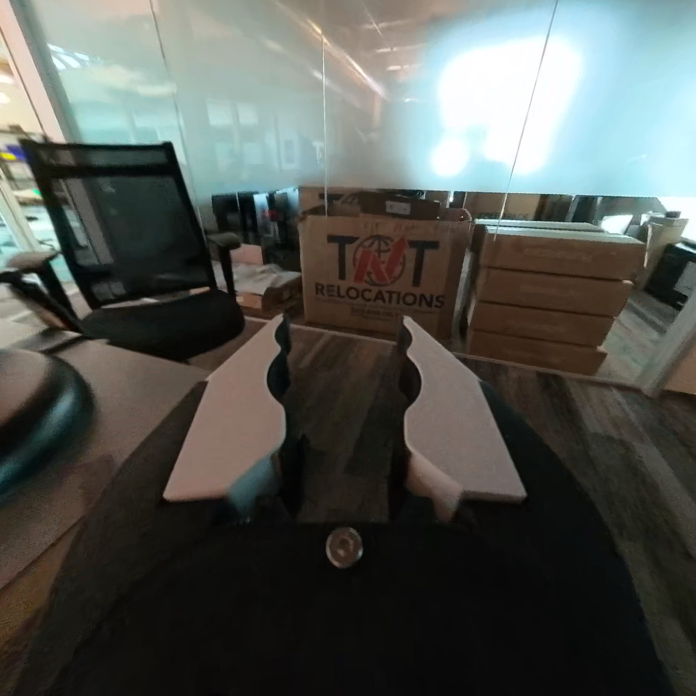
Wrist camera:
Can you tell how far pixel [351, 289] is from the camera?
Answer: 2.01 m or so.
Can you tell how far pixel [678, 288] is from the camera?
Answer: 2.58 m or so.
Can you tell how far pixel [682, 225] is from the camera?
Answer: 2.67 m or so.
